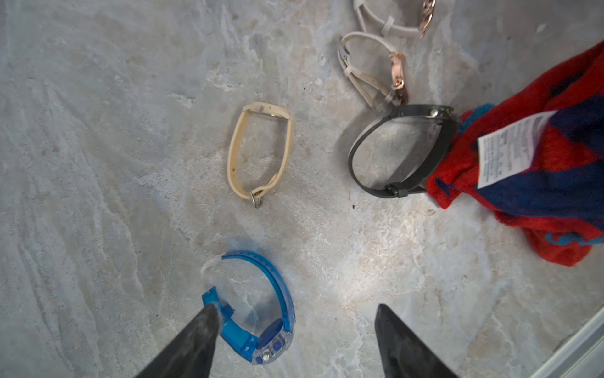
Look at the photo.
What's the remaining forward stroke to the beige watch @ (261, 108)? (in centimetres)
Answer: 10.0 cm
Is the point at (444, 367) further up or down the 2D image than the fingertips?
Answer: down
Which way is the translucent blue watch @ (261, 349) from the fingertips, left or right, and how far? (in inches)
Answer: left: 1.1 in
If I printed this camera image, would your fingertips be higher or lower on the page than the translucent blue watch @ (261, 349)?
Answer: higher
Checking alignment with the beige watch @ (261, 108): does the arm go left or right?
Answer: left
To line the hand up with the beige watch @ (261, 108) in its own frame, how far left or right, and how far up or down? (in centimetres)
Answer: left: 2.7 cm and up: 7.0 cm
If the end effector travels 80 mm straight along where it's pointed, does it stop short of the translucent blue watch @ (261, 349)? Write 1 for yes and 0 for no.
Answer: 0
